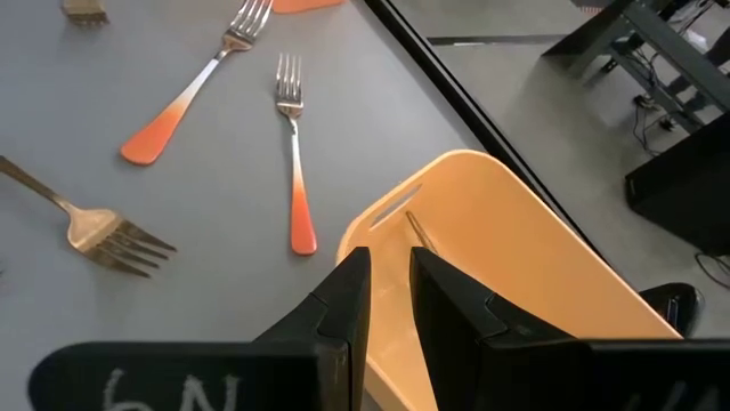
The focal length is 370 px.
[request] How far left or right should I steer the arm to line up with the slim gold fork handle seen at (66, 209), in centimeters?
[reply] From here, 17.1 cm left.
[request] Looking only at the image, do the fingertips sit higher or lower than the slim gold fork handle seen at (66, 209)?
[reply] The fingertips are lower in the image.
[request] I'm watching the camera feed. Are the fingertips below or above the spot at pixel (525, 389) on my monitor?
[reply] The fingertips appear above the spot at pixel (525, 389) in the image.
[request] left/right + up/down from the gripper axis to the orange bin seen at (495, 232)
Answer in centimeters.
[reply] You'd move 7.9 cm right and 5.1 cm down.
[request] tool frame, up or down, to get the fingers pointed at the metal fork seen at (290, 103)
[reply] Move up.
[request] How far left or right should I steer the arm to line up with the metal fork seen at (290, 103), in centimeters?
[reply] From here, 7.0 cm left.
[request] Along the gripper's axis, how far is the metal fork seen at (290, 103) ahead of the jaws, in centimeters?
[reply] Approximately 21.5 cm.
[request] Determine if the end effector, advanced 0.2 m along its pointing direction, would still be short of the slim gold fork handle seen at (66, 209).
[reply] No
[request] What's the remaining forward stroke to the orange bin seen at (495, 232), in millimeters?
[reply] 130 mm ahead.
